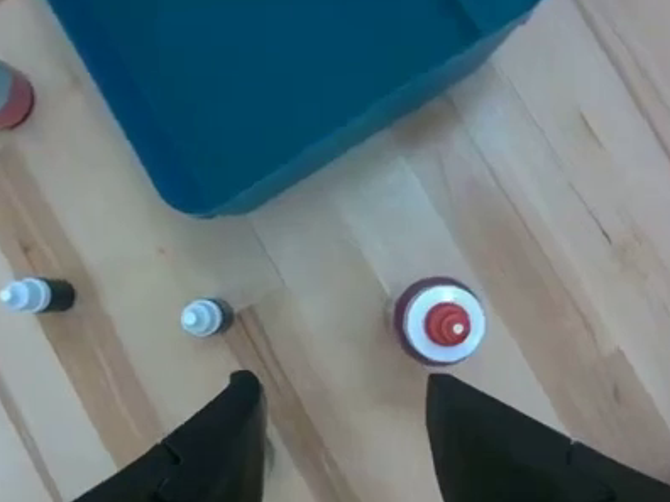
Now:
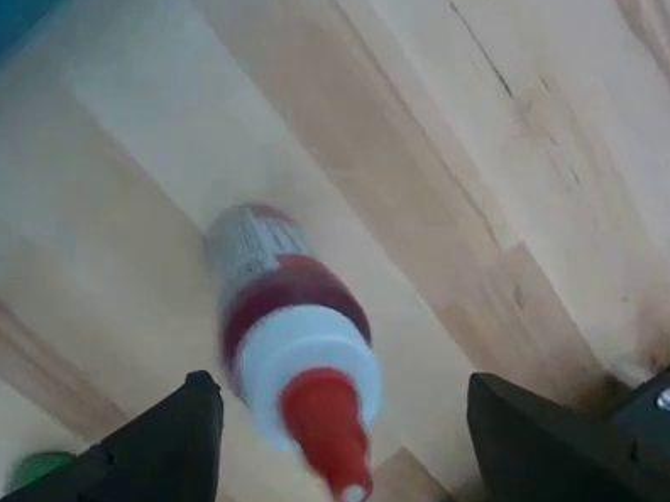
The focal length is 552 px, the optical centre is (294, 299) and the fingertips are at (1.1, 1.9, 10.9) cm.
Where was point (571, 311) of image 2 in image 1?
[667, 422]
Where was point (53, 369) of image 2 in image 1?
[270, 365]
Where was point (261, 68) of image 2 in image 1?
[448, 212]
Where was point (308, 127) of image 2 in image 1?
[471, 247]
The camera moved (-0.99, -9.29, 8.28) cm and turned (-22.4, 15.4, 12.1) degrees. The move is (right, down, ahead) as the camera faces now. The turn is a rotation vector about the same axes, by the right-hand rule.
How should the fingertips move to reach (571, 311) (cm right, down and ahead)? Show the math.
Same point in image 1: (667, 422)
Lens distortion: small
Without the rotation = (667, 422) rotated by (22.4, -15.4, -12.1) degrees = (477, 144)
Parallax in y = 144 − 311 = -167 px
Pixels from centre = 144 − 299 = -155 px
Depth = (focal length × move down − pixels from centre × move ahead) / parallax = (552 × (-9.29) − (-155) × 8.28) / (-167) = (-5128.08 − (-1283.4)) / (-167) = -3844.68 / (-167) = 23.0 cm
Right of the camera = (x − centre x) × depth / focal length = (571 − 294) × 23.0 / 552 = 11.5 cm
Down from the camera = (y − centre y) × depth / focal length = (311 − 299) × 23.0 / 552 = 0.5 cm
From the fingertips = (right, down, depth) − fingertips = (11.5, 0.5, 23.0) − (1.1, 1.9, 10.9) = (10.4, -1.4, 12.1) cm
Between the fingers? no
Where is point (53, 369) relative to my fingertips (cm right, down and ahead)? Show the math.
Same point in image 1: (270, 365)
Lens distortion: small
Without the rotation = (270, 365) rotated by (22.4, -15.4, -12.1) degrees = (104, 164)
Parallax in y = 164 − 369 = -205 px
Pixels from centre = 164 − 299 = -135 px
Depth = (focal length × move down − pixels from centre × move ahead) / parallax = (552 × (-9.29) − (-135) × 8.28) / (-205) = (-5128.08 − (-1117.8)) / (-205) = -4010.28 / (-205) = 19.6 cm
Right of the camera = (x − centre x) × depth / focal length = (53 − 294) × 19.6 / 552 = -8.6 cm
Down from the camera = (y − centre y) × depth / focal length = (369 − 299) × 19.6 / 552 = 2.5 cm
From the fingertips = (right, down, depth) − fingertips = (-8.6, 2.5, 19.6) − (1.1, 1.9, 10.9) = (-9.7, 0.6, 8.7) cm
Between the fingers? no
